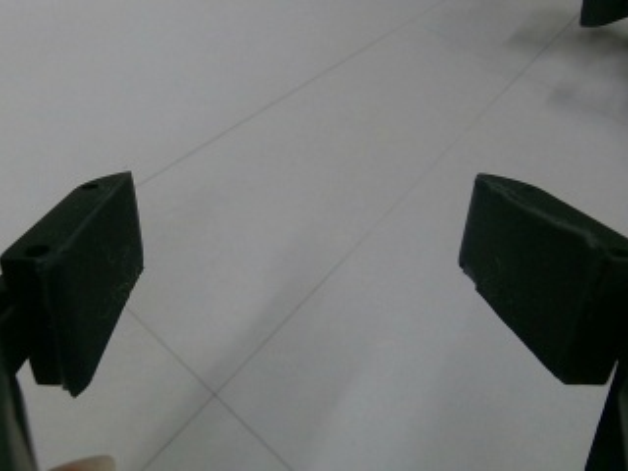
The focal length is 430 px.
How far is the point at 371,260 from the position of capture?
0.618 feet

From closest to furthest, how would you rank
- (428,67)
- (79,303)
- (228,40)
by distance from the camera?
(79,303) < (228,40) < (428,67)

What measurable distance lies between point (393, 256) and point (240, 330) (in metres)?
0.077

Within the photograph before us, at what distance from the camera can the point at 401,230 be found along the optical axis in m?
0.203

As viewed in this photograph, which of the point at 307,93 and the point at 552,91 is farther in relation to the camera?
the point at 552,91

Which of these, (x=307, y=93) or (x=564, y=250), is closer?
(x=564, y=250)

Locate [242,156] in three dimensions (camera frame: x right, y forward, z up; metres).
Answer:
(-0.036, 0.212, 0.040)

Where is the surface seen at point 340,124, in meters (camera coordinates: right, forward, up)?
(0.014, 0.244, 0.063)

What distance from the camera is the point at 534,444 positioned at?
0.503ft

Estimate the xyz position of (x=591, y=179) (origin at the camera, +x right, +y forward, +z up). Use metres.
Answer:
(0.157, 0.256, 0.032)

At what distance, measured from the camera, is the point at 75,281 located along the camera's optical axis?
71 mm

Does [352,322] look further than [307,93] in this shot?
No

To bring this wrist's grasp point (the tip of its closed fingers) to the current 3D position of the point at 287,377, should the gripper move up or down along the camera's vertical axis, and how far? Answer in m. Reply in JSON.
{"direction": "down", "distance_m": 0.054}

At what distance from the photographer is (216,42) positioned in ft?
0.897

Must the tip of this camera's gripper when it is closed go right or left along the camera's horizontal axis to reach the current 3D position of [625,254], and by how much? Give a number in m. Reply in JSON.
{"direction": "right", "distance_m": 0.057}

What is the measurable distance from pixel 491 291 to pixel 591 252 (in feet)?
0.088

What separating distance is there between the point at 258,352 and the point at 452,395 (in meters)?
0.072

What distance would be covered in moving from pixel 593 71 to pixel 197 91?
0.985ft

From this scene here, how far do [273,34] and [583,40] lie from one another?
27.1cm

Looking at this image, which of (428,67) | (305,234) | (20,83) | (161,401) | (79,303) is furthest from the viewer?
(428,67)

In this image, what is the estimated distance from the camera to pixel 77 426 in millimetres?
124

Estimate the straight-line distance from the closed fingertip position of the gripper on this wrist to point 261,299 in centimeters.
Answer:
6.6

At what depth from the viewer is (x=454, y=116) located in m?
0.271

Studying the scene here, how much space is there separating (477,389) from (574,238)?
0.102 meters

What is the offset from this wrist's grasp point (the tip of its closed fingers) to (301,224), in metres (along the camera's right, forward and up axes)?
(-0.001, 0.085, 0.000)

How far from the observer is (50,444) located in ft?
0.391

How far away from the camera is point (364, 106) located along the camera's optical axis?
0.259 m
